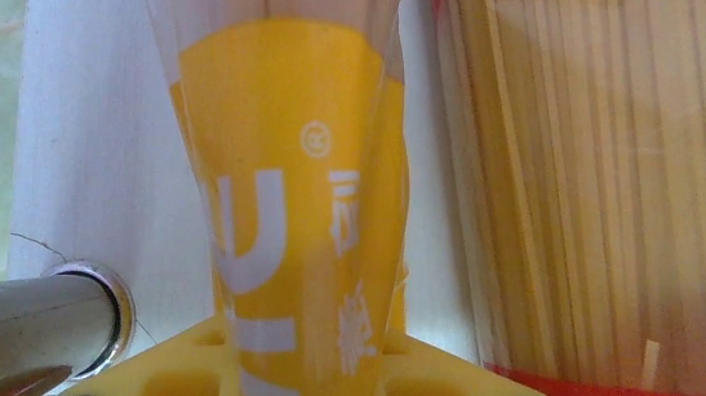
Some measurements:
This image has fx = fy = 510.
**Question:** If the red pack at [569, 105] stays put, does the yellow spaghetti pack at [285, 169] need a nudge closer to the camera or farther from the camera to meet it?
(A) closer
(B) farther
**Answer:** B

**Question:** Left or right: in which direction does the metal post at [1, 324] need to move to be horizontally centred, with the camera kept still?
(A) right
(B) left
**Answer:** A

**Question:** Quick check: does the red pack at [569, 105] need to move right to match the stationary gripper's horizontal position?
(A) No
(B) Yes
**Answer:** A

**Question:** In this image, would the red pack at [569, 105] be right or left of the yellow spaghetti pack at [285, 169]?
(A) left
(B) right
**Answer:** B

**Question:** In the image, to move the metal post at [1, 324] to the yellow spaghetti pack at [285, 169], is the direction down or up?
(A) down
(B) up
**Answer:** B

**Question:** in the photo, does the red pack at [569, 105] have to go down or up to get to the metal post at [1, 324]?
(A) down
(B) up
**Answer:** A

